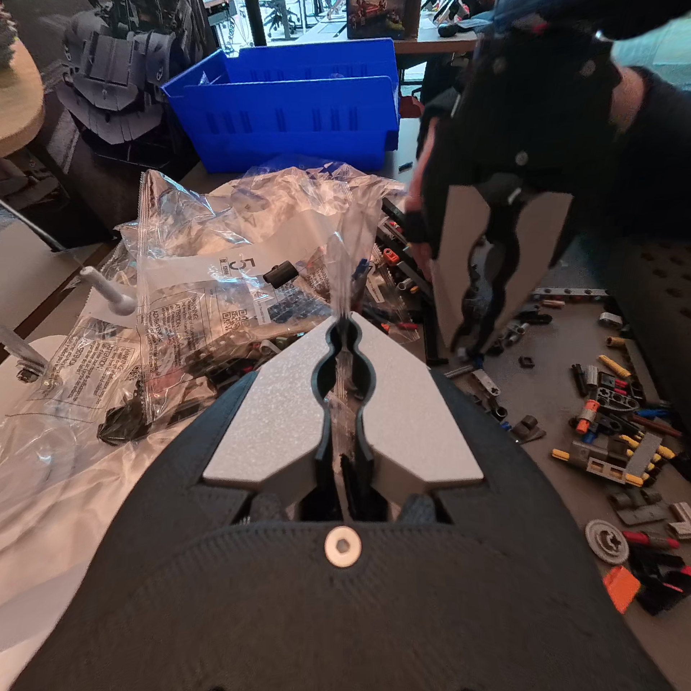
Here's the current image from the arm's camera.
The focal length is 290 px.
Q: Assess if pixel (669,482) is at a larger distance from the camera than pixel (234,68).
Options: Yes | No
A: No
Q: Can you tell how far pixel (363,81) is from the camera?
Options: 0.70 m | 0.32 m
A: 0.32 m
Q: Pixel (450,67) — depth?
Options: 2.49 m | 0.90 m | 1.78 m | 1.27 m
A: 1.27 m
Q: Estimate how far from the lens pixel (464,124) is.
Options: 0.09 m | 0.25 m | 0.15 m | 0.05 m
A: 0.15 m
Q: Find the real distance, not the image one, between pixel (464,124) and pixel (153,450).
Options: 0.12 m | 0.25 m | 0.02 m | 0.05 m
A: 0.25 m
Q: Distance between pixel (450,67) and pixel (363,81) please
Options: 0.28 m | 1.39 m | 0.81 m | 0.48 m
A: 1.39 m
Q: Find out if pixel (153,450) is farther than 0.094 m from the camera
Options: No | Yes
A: Yes
